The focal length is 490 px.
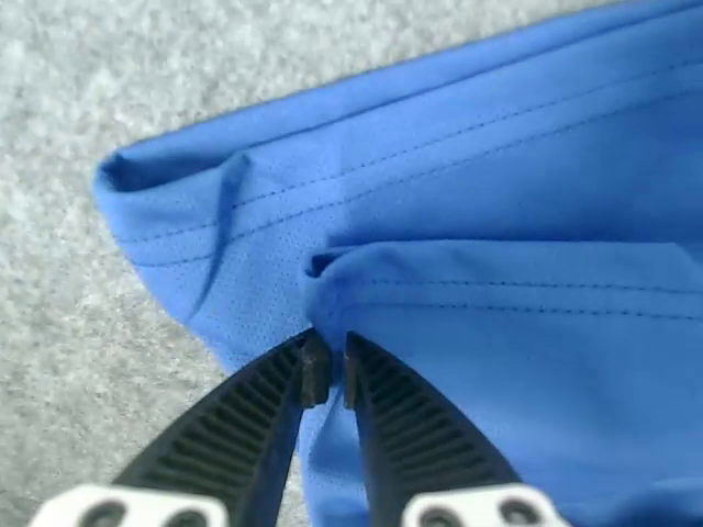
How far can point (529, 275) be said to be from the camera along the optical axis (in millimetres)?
123

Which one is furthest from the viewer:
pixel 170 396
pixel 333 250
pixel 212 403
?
pixel 170 396

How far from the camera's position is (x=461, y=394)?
0.132 meters

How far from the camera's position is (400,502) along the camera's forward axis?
0.079m

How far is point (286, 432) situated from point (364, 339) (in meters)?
0.032

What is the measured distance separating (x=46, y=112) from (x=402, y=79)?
0.080m

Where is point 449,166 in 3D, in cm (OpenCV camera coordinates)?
(2.0, -2.2, 11.3)

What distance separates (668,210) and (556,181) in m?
0.029

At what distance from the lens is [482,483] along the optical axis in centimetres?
8.2

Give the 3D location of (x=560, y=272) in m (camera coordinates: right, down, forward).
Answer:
(0.049, 0.002, 0.122)

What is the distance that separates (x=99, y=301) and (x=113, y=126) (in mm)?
48

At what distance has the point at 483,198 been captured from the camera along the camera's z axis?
0.116 meters

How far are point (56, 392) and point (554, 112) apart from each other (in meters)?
0.154

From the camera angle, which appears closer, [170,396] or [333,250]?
[333,250]

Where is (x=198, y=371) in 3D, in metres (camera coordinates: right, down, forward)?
(-0.047, 0.031, 0.142)

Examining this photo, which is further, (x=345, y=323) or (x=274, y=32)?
(x=345, y=323)

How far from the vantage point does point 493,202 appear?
0.380 feet

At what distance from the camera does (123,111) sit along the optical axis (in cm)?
11.1

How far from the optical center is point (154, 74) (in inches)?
4.22

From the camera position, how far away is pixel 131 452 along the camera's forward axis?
0.156 metres

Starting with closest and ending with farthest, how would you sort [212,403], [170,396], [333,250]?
1. [212,403]
2. [333,250]
3. [170,396]

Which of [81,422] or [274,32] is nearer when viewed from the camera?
[274,32]

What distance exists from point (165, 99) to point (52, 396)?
9.7 cm
